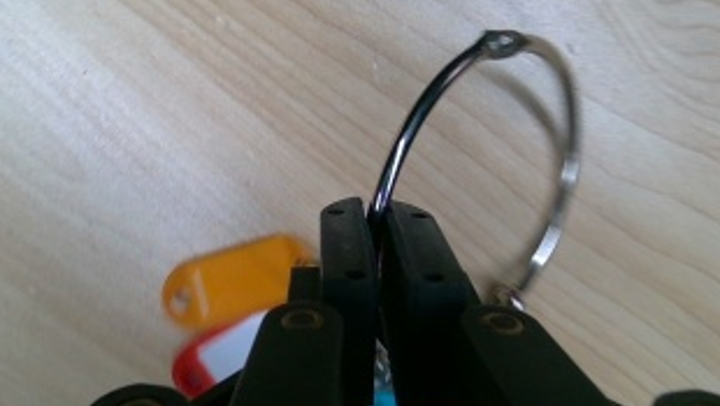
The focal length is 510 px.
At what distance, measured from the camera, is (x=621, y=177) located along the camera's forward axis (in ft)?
0.533

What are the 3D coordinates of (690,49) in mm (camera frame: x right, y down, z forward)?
(97, -45, 155)

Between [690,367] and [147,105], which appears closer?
[147,105]

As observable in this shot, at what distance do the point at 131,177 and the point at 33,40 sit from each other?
45 mm

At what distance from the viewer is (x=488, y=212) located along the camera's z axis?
16.1 centimetres

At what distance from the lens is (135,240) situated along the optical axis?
151 millimetres

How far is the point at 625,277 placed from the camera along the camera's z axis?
0.561 ft

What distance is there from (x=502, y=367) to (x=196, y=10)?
123mm

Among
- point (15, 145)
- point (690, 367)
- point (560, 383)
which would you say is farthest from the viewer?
point (690, 367)

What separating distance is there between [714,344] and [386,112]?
0.467ft

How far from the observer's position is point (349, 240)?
9.3 centimetres

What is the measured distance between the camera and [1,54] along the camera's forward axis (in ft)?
0.444

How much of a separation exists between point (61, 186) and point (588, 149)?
160 mm

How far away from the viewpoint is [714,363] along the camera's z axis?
18.3 cm

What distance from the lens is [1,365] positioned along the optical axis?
0.513ft

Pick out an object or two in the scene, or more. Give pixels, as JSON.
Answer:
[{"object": "thin metal ring", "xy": [505, 42]}]

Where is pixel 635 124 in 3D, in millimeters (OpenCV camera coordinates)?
(83, -24, 159)

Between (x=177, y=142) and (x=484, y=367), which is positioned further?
(x=177, y=142)
